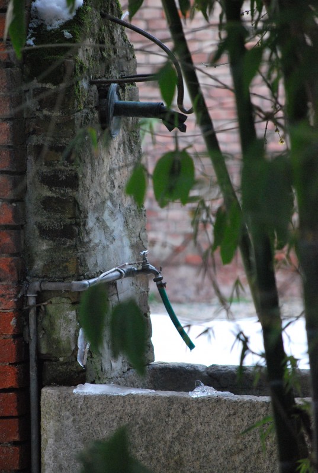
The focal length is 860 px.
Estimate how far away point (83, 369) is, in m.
1.999
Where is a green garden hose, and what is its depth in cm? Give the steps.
Location: (174, 317)
Edge pixels: (157, 284), (191, 349)
Span in pixels = √((191 - 157)² + (349 - 284)²) = 73 px
Physical span ≈ 18.6 cm
Depth = focal length × physical span / span in pixels = 860 × 18.6 / 73 = 219.1 cm
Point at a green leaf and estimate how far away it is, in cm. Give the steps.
Location: (269, 196)
Edge pixels: (263, 158), (278, 247)
Span in pixels = √((278 - 263)² + (247 - 158)²) = 90 px
Physical span ≈ 11.8 cm
Depth = focal length × physical span / span in pixels = 860 × 11.8 / 90 = 112.8 cm
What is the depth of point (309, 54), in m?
1.184
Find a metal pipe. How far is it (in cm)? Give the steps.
Location: (34, 337)
Edge pixels: (32, 472), (113, 268)
Span in pixels = √((113 - 32)² + (472 - 268)²) = 219 px
Physical span ≈ 51.0 cm
Depth = focal length × physical span / span in pixels = 860 × 51.0 / 219 = 200.3 cm
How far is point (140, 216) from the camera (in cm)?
239.5
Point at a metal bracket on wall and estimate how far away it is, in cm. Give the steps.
Location: (134, 109)
Edge pixels: (96, 107), (185, 119)
Span in pixels = √((185 - 96)² + (119 - 107)²) = 90 px
Physical span ≈ 21.8 cm
Depth = focal length × physical span / span in pixels = 860 × 21.8 / 90 = 208.3 cm
